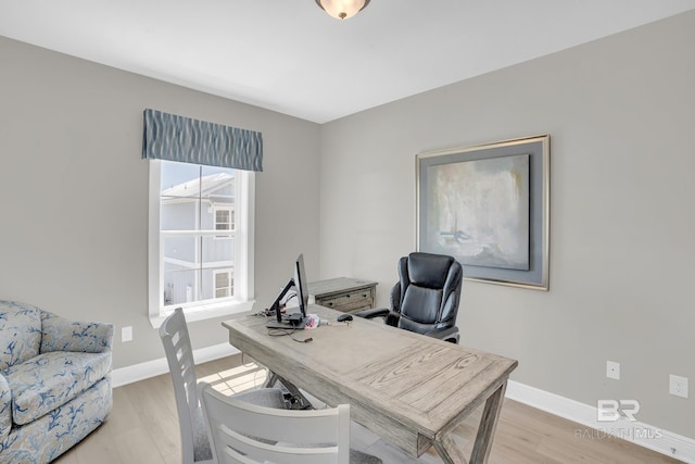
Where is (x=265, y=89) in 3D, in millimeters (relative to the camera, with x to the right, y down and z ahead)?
(-777, -1348, 3213)

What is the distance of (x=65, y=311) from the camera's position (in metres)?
2.61

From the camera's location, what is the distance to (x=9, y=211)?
2381 mm

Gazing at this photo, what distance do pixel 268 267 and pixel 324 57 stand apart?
2.24 meters

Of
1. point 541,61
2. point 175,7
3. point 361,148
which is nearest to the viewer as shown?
point 175,7

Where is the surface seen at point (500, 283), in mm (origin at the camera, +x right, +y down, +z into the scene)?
(1234, 413, 2742)

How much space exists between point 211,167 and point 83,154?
1052 mm

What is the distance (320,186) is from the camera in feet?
14.1

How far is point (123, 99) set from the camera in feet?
9.29

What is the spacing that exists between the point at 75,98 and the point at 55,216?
3.04ft

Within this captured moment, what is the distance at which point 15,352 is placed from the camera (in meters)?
2.13

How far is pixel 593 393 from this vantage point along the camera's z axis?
2.33m

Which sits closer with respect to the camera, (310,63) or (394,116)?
(310,63)

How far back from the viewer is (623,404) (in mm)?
2219

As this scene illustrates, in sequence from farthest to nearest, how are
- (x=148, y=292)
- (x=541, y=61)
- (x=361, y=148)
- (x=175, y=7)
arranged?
(x=361, y=148)
(x=148, y=292)
(x=541, y=61)
(x=175, y=7)

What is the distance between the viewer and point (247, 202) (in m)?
3.62

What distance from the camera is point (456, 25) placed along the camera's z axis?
7.02 ft

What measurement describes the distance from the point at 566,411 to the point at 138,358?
3.42m

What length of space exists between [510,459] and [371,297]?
1854 millimetres

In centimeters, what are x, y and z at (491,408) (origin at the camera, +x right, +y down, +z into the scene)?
(64, 79, 152)

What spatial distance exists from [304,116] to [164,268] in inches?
88.9

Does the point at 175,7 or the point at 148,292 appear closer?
the point at 175,7

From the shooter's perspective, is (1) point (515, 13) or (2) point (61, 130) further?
(2) point (61, 130)
